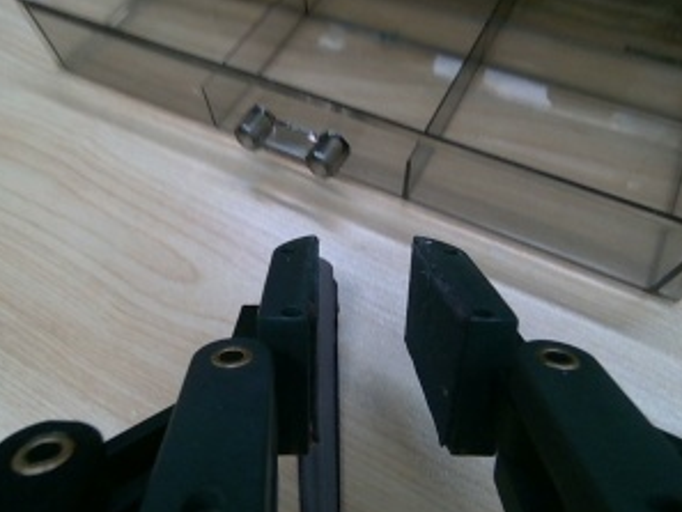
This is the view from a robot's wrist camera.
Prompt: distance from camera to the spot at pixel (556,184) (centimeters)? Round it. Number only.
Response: 12

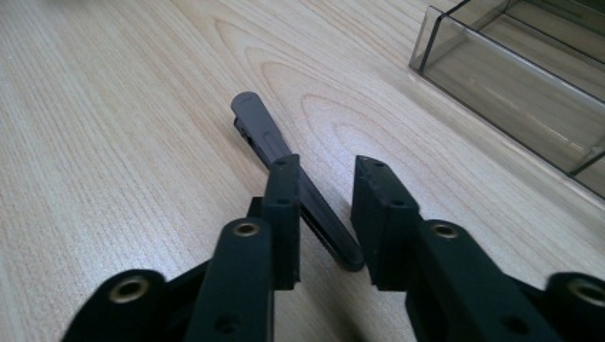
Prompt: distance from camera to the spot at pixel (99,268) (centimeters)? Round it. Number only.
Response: 10

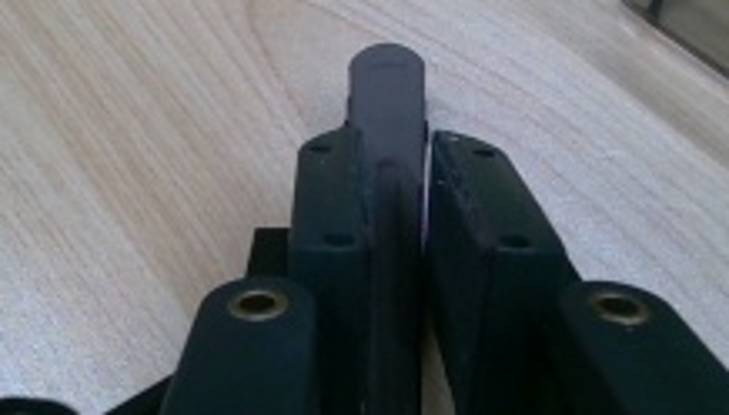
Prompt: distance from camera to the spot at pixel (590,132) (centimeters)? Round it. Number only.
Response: 12

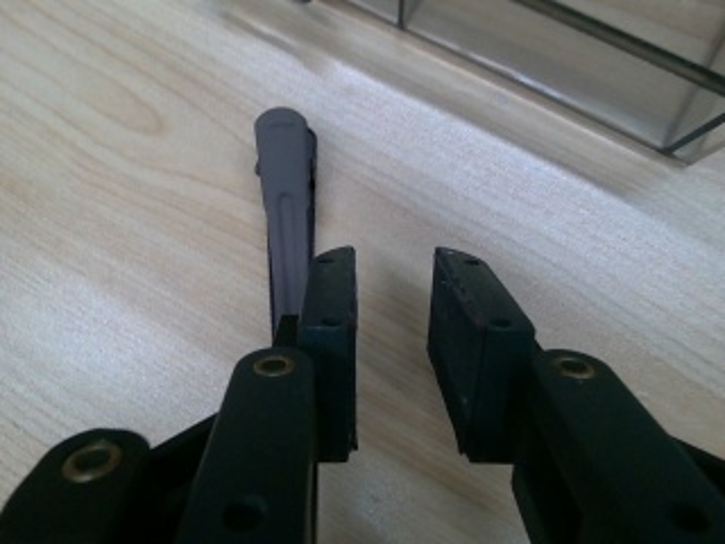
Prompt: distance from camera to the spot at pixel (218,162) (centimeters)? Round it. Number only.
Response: 12

